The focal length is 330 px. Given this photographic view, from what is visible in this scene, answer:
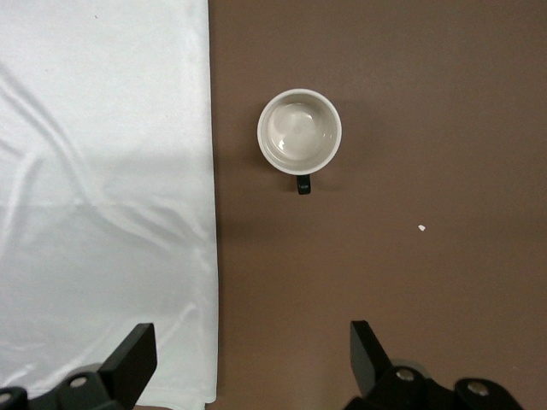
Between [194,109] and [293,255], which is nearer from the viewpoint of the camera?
[194,109]

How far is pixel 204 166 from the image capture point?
0.471 meters

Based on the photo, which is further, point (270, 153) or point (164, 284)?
point (164, 284)

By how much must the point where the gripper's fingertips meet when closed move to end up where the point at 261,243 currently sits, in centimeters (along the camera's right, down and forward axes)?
(-1.1, -0.4, 33.7)

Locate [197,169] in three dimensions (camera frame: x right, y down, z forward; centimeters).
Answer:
(-11.1, -5.3, 47.3)

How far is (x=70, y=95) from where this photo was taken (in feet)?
1.488

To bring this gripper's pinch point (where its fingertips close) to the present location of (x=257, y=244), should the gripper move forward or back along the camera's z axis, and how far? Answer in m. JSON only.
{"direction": "forward", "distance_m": 0.338}

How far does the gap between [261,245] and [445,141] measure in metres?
0.299

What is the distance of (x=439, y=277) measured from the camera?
1.646ft

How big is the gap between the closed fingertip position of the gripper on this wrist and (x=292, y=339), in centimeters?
41.3

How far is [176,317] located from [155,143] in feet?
0.921

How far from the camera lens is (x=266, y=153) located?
0.382m

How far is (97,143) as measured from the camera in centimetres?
47.0

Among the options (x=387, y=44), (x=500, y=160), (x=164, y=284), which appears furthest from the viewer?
(x=164, y=284)

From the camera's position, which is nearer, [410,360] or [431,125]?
[431,125]

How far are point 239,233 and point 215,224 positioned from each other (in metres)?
0.038

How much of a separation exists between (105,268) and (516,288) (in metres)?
0.639

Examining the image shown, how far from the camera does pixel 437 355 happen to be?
538 mm

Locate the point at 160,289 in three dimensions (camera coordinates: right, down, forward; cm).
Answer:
(-18.4, 13.4, 52.6)

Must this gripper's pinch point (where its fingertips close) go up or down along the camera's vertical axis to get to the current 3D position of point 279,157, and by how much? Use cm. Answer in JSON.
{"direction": "up", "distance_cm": 12.7}

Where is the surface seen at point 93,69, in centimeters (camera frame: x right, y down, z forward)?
(-24.6, -18.5, 44.4)

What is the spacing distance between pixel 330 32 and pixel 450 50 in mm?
156

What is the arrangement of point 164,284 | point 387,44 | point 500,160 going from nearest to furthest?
1. point 387,44
2. point 500,160
3. point 164,284

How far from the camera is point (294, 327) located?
0.537m

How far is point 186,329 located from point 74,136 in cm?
34.2

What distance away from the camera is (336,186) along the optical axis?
47.3 centimetres

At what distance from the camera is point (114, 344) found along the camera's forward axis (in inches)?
21.96
